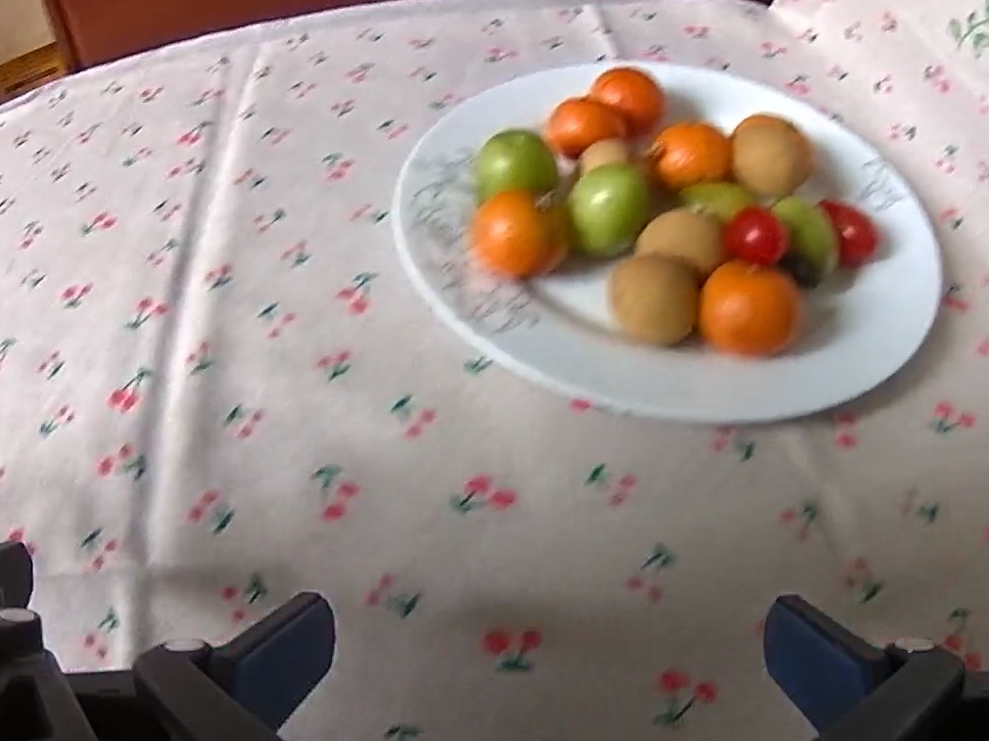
**For this image, determine the depth of the cherry-print cloth. (Unit: centimeters)**
About 23.2 cm

**the red tomato seen at 756,235, width
(Unit: centimeters)**
About 2.0 cm

**how far the white plate seen at 544,328 from the red tomato seen at 756,235
(Unit: centimeters)**
About 7.2 cm

